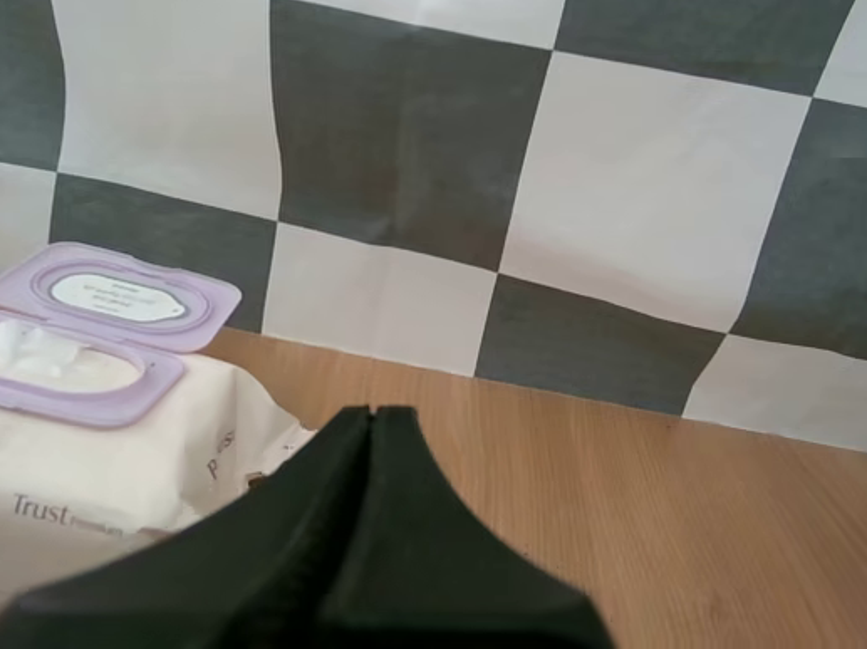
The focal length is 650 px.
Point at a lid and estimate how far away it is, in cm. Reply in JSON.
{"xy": [89, 289], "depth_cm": 33.7}
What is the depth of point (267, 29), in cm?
36.8
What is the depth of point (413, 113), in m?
0.383
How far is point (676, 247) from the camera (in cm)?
41.1
